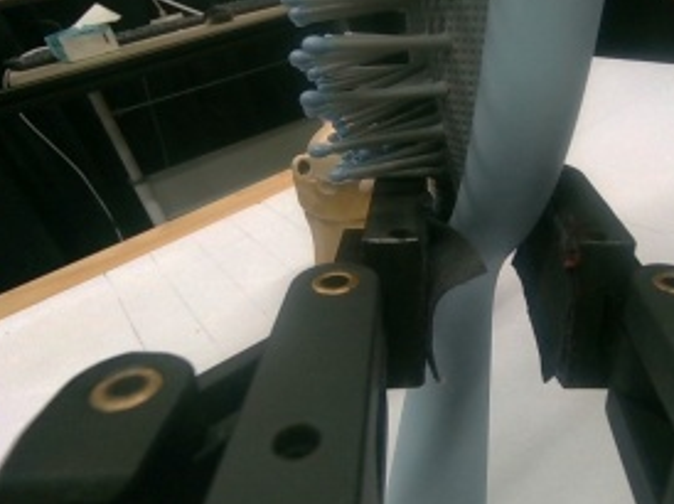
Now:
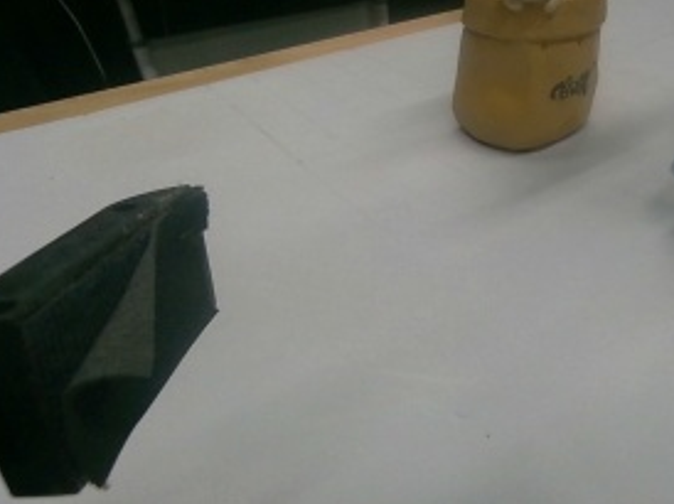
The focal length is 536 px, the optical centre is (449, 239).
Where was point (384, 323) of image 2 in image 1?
out of view
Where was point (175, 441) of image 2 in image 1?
out of view
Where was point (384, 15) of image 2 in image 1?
hidden
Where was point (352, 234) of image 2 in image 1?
hidden
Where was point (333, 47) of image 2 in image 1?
[253, 197]
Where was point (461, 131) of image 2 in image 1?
hidden
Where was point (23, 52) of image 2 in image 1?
[34, 212]
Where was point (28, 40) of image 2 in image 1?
[38, 199]
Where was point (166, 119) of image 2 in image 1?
[51, 328]
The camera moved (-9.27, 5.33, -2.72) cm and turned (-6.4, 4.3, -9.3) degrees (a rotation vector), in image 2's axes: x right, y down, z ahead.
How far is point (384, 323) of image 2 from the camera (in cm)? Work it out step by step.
Same point in image 1: out of view, so can't triangulate
Estimated depth ≈ 19.3 cm
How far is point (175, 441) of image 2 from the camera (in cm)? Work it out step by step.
Same point in image 1: out of view, so can't triangulate
Estimated depth ≈ 15.6 cm
